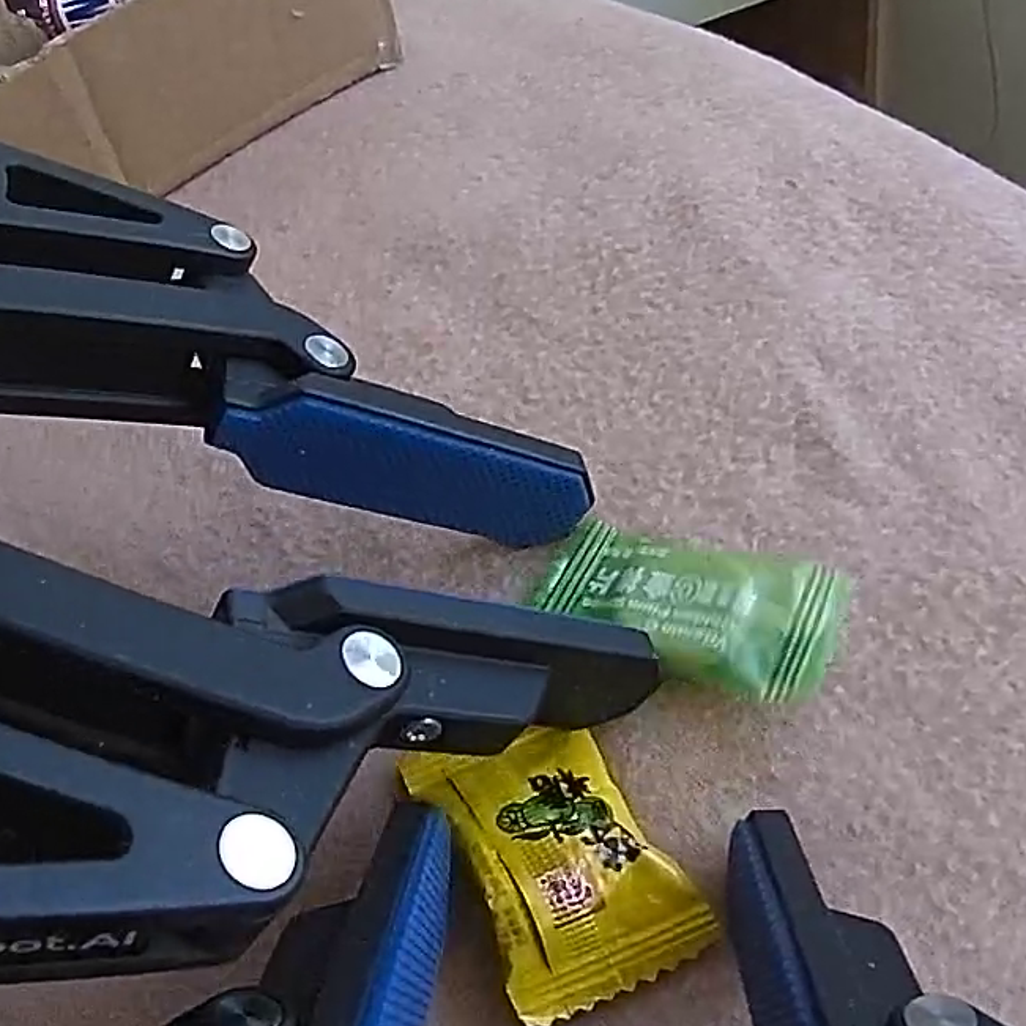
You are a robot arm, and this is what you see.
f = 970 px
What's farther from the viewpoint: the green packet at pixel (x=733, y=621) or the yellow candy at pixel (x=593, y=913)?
The green packet, by depth.

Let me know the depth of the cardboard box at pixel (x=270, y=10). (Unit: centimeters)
It's about 22.3 cm away.

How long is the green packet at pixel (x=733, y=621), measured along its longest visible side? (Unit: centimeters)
I make the green packet at pixel (x=733, y=621) about 4.5 cm.

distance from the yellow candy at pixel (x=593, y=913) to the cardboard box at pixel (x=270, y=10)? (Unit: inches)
I'd say 9.5 in.

